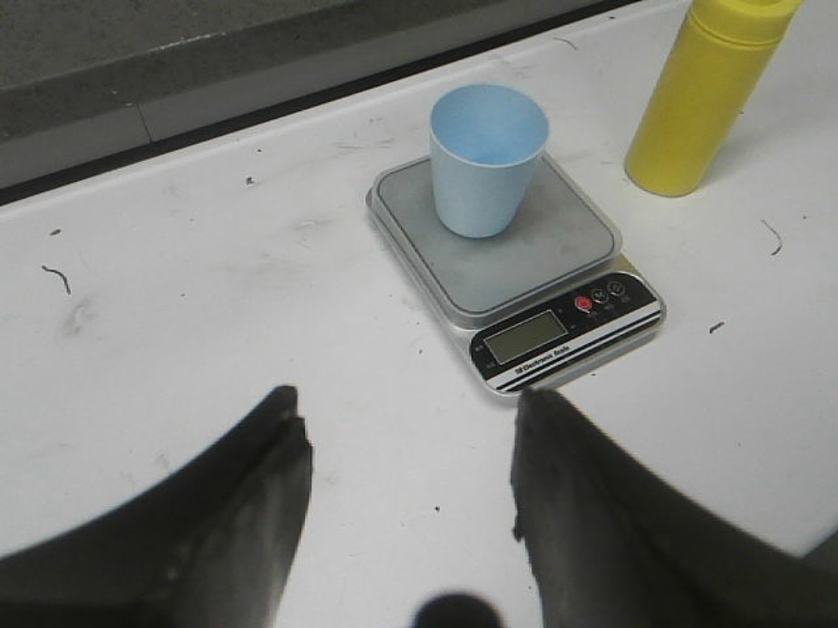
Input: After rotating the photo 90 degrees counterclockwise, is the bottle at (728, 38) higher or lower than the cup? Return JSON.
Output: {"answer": "higher"}
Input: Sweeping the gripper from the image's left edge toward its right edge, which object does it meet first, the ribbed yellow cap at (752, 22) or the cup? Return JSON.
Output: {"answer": "the cup"}
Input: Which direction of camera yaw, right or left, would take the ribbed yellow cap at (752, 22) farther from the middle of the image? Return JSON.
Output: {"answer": "left"}
